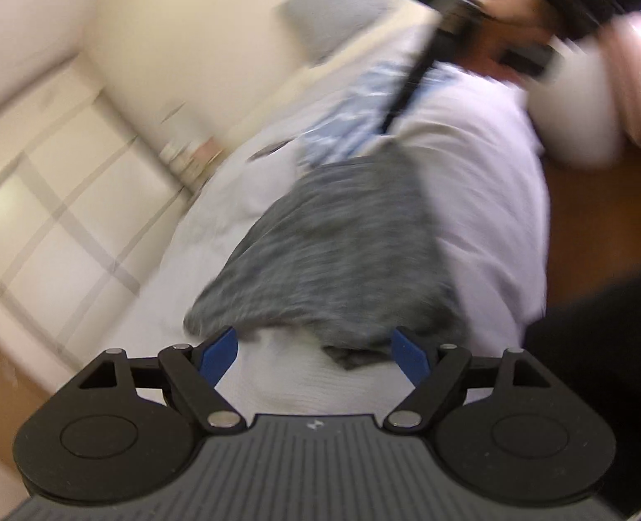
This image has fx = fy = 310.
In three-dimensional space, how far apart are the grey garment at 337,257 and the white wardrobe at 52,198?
98.5 in.
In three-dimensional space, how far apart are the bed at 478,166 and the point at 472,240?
3.9 in.
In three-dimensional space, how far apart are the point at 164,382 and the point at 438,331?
6.2 in.
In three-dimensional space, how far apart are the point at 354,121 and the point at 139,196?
89.9 in.
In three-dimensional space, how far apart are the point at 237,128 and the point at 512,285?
70.7 in.
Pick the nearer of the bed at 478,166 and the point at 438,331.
The point at 438,331.
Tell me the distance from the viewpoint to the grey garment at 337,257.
10.0 in.
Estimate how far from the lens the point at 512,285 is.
9.3 in.
